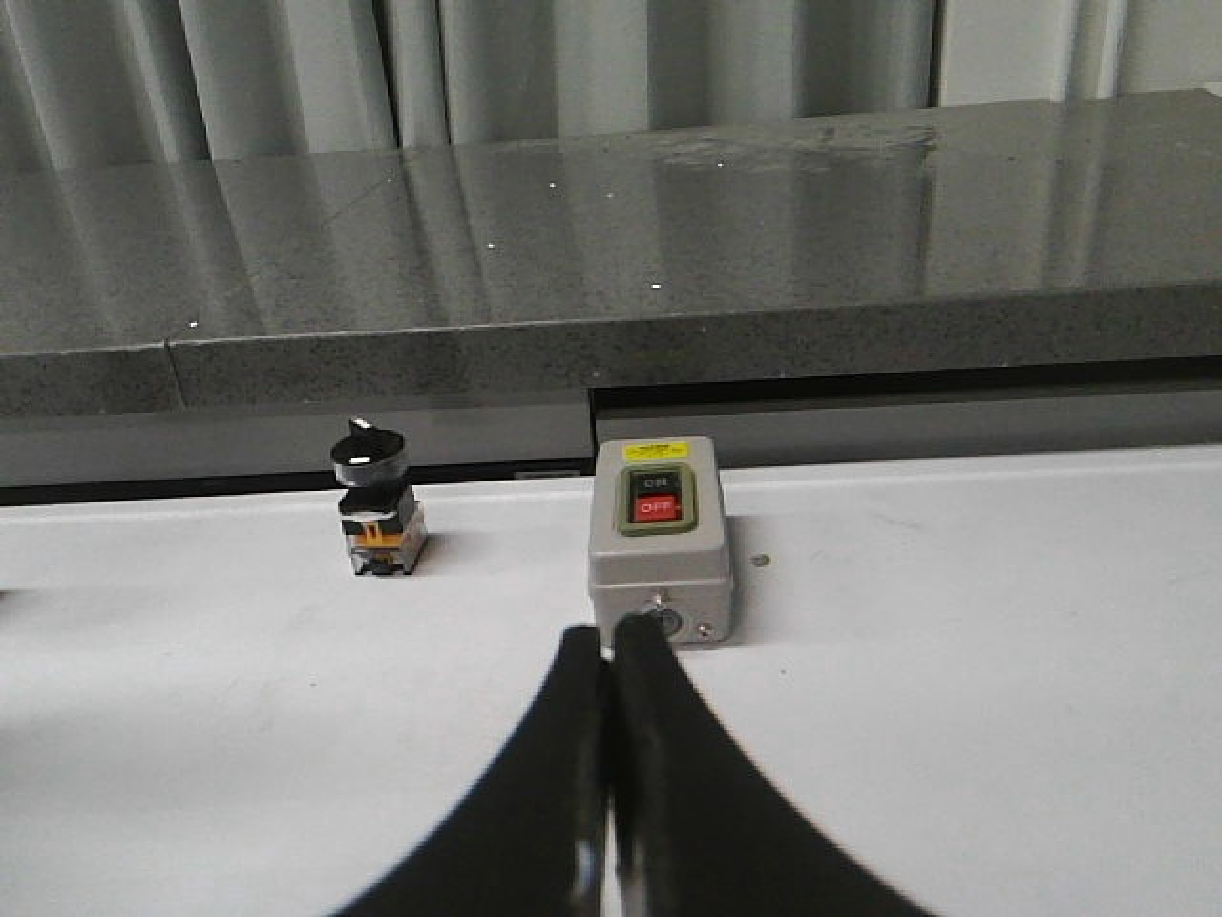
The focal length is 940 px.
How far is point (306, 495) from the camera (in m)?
0.542
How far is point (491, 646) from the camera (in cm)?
40.8
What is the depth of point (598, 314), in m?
0.498
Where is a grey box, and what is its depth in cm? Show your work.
Pixel: (657, 539)
Endpoints: (589, 541), (730, 541)
Size in pixels = 730 - 589 = 141 px
True size ≈ 5.7 cm
Depth = focal length · true size / size in pixels = 940 · 5.7 / 141 = 38.0 cm
